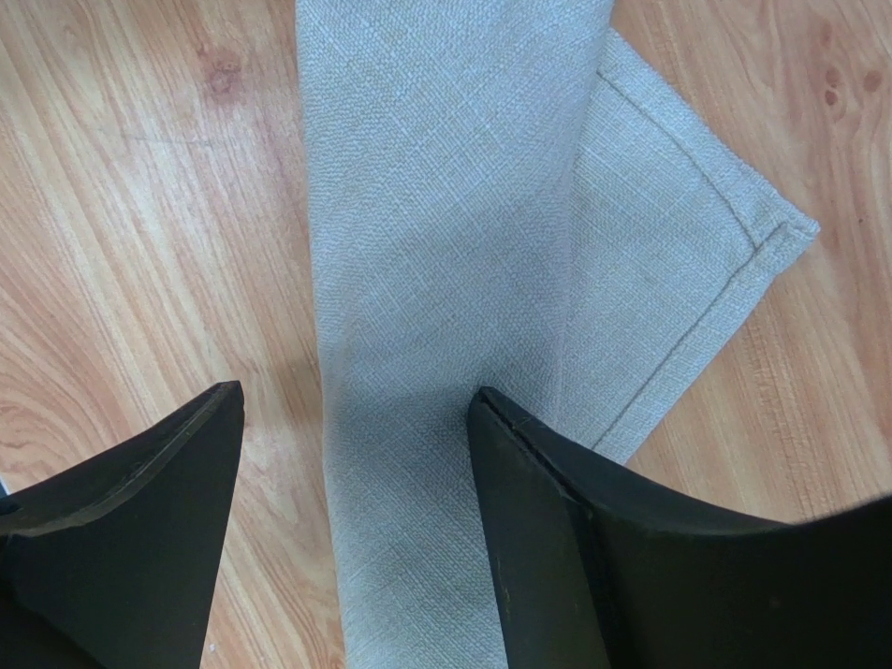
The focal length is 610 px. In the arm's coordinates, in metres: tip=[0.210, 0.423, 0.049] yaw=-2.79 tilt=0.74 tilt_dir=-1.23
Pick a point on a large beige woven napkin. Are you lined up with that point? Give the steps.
Large beige woven napkin: pixel (553, 241)
Spot straight below the gripper: (354, 398)
Offset right in the picture ≈ 0.049 m
Offset up in the picture ≈ 0.038 m
Picture right, in the arm's axes = (cos(yaw), sin(yaw)) = (cos(-2.79), sin(-2.79)) = (-0.939, -0.344)
Picture up, in the arm's axes = (-sin(yaw), cos(yaw)) = (0.344, -0.939)
Move = offset right × picture right + offset up × picture up = 0.049 × (-0.939, -0.344) + 0.038 × (0.344, -0.939) = (-0.033, -0.053) m
New position = tip + move = (0.210, 0.423) + (-0.033, -0.053) = (0.177, 0.370) m
Length of the move = √((-0.033)² + (-0.053)²) = 0.062 m
Lined up (within 0.02 m)? 0.062 ≥ 0.02, so no
